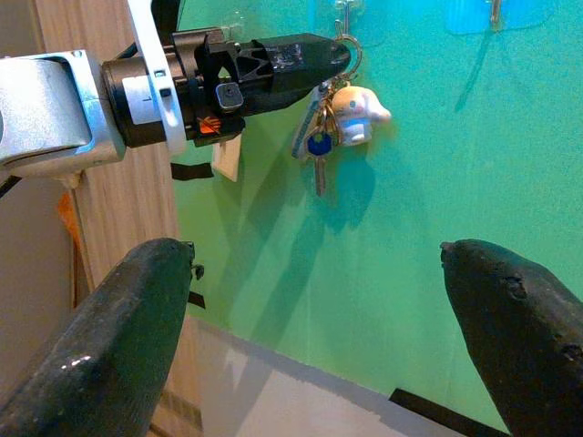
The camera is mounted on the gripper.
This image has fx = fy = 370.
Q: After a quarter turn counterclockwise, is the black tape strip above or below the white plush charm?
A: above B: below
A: A
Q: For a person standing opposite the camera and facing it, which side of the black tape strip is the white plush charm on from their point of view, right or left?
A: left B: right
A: B
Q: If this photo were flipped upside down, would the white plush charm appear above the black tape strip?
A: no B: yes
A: A
